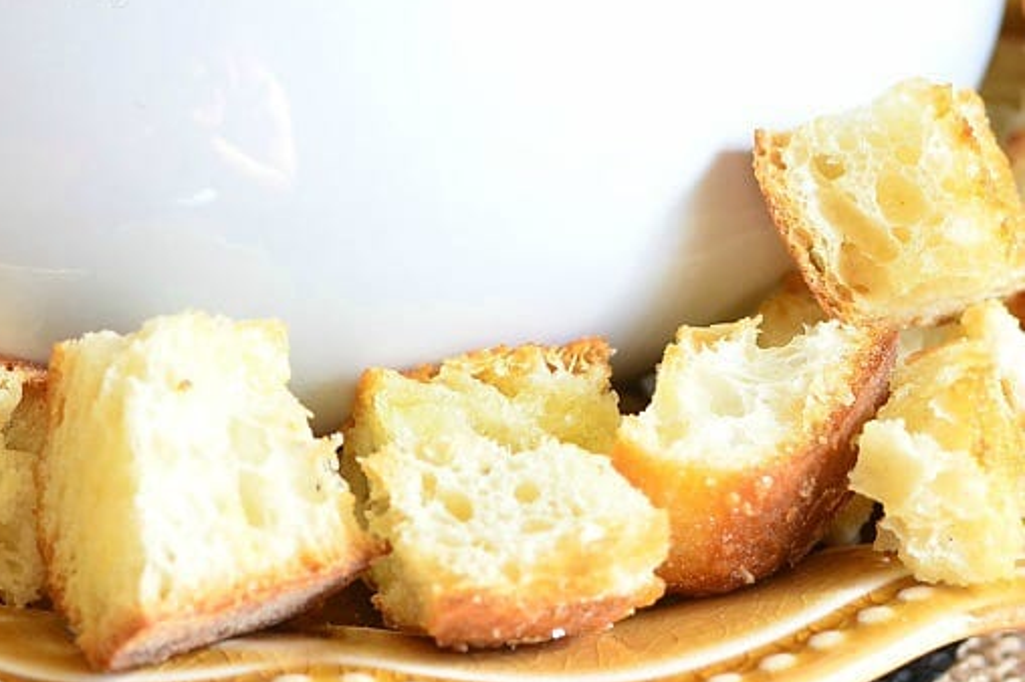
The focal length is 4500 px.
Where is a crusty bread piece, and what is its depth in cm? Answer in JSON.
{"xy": [186, 489], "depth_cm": 38.5}
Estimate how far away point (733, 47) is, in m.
0.425
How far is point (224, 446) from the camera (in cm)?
39.1
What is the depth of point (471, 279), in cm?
42.0
